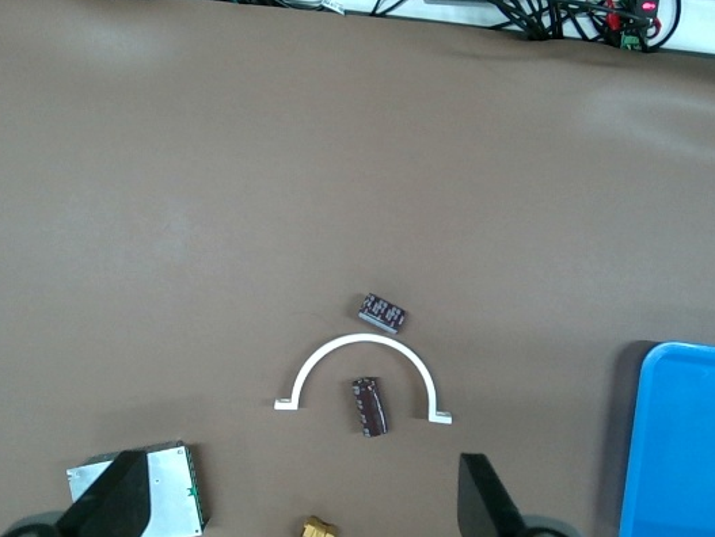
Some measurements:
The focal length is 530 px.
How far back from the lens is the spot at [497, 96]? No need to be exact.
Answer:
63 cm.
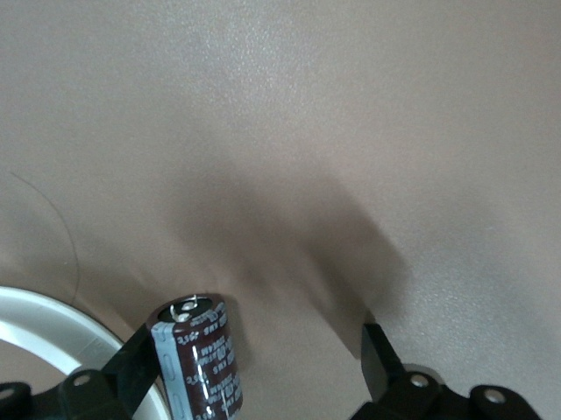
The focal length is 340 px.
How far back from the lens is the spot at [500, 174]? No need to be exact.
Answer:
13 cm.
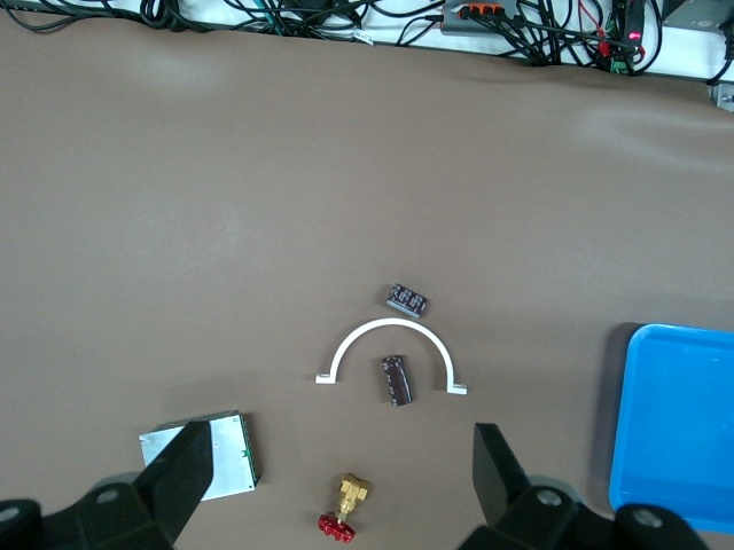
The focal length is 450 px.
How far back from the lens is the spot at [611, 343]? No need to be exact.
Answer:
61 cm.
